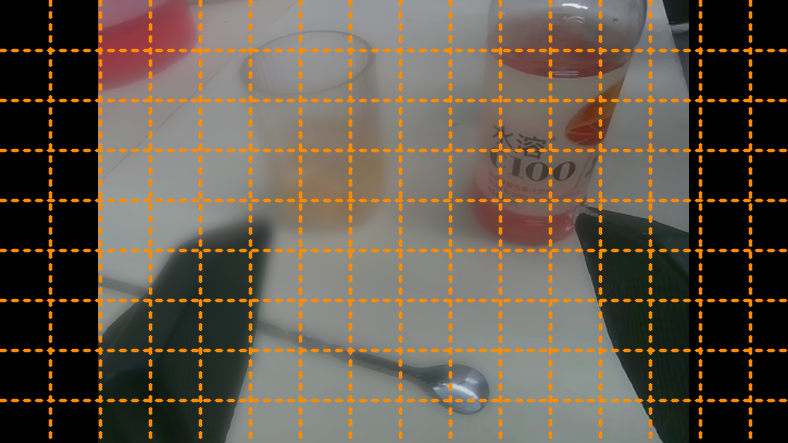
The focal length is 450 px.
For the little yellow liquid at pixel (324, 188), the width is 6.5 cm.
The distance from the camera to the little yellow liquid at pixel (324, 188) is 24.5 cm.
